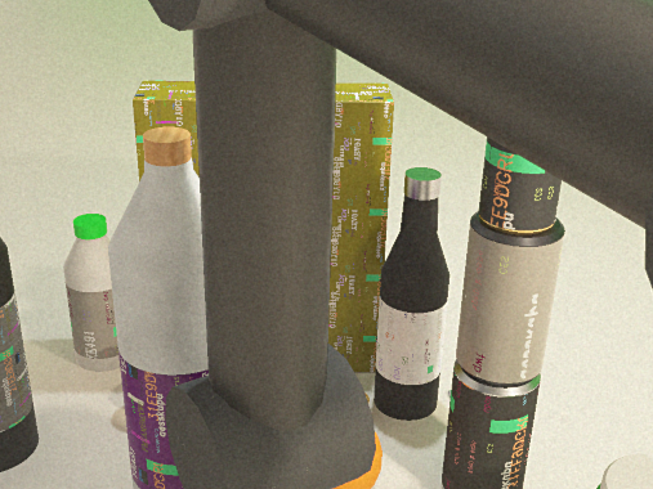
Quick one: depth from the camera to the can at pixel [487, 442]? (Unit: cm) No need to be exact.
67
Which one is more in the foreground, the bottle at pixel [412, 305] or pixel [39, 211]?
bottle at pixel [412, 305]
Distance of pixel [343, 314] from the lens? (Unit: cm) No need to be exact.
84
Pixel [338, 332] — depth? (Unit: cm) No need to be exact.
85
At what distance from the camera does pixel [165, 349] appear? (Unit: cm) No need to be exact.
59
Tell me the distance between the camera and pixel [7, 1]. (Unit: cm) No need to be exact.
235
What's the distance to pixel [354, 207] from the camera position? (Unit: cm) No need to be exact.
79
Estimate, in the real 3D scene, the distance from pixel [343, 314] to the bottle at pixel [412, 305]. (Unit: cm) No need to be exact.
11
